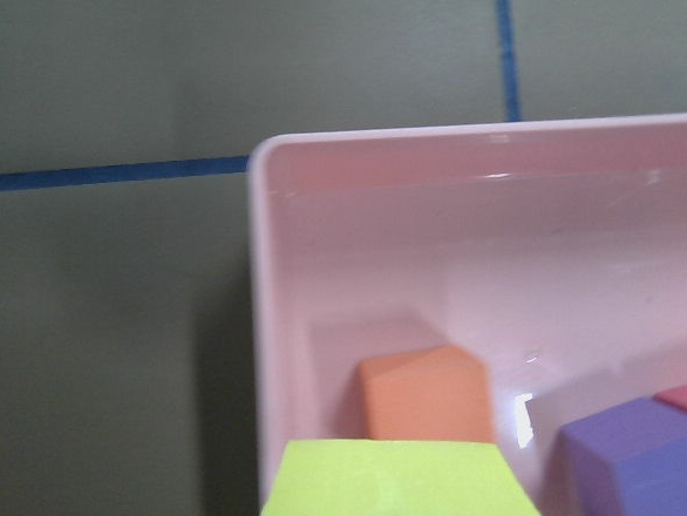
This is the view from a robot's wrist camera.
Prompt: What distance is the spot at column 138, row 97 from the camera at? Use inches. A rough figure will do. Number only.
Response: 13

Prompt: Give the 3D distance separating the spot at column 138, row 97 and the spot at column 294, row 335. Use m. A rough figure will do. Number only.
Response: 0.17

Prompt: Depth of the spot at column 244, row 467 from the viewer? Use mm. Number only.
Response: 323

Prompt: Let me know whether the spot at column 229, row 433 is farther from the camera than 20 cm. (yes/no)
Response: Yes.

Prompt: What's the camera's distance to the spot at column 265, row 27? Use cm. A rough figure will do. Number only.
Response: 34

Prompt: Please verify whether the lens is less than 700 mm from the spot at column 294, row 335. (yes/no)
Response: Yes.

